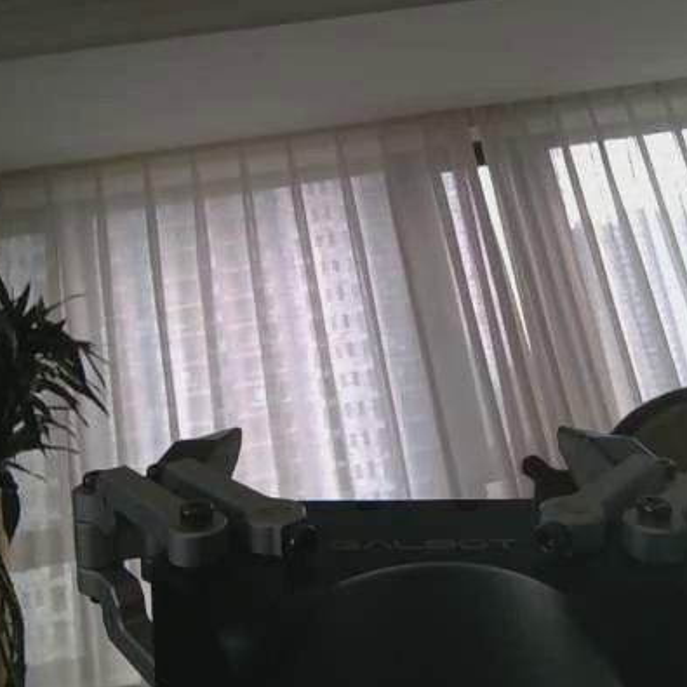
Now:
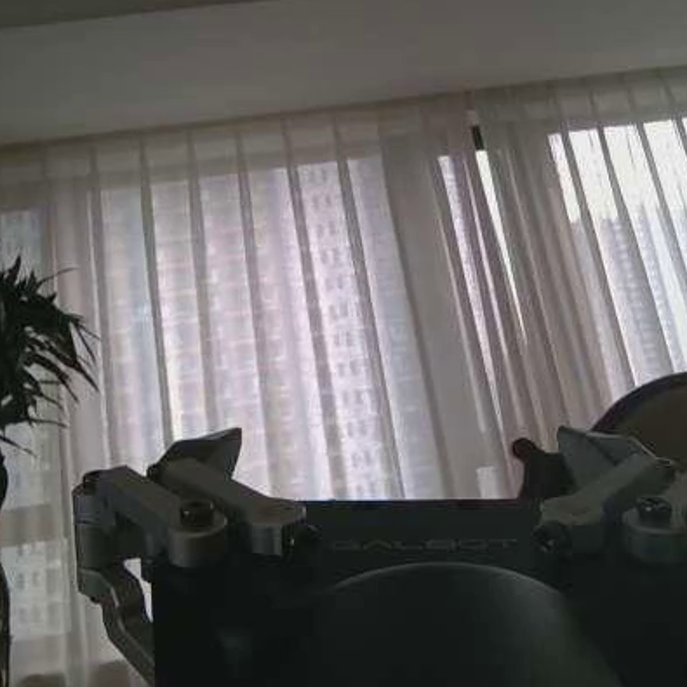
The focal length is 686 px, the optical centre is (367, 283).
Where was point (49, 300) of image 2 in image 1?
[58, 326]
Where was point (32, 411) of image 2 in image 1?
[44, 438]
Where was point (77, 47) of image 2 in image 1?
[81, 75]
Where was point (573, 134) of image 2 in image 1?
[573, 147]
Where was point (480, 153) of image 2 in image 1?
[482, 168]
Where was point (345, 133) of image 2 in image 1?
[347, 151]
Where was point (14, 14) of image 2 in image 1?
[19, 44]
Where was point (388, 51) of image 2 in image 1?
[389, 70]
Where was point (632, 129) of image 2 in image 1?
[632, 141]
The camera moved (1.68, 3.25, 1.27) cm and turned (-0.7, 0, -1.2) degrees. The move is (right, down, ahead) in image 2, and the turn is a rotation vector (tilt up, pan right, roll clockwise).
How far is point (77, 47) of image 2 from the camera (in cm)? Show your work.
In image 1: (81, 75)
Lens distortion: small
Corrected for the turn = (81, 75) rotated by (0.7, 0, 1.2) degrees = (84, 60)
Shift in y = 60 - 47 = 13 px
Pixels from centre = 60 - 283 = -223 px
Depth = (focal length * move down - pixels from centre * move ahead) / shift = (686 * 3.25 - (-223) * 1.27) / 13 = (2229.5 - (-283.21)) / 13 = 2512.71 / 13 = 193.3 cm
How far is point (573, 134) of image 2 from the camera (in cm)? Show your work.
In image 1: (573, 147)
Lens distortion: small
Corrected for the turn = (573, 147) rotated by (0.7, 0, 1.2) degrees = (576, 143)
Shift in y = 143 - 134 = 9 px, too small to triangulate
Depth ~ 280.9 cm
